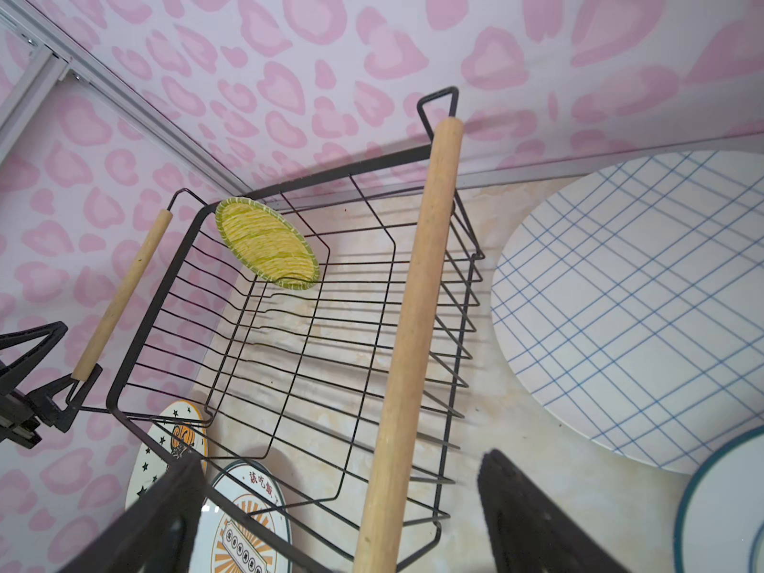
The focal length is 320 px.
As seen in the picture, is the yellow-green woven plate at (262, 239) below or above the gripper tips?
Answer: Above
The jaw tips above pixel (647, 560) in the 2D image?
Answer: Yes
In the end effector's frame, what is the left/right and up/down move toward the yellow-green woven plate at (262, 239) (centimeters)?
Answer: Left by 10.7 cm, down by 6.7 cm
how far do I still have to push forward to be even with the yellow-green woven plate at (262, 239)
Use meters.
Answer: Approx. 0.394 m
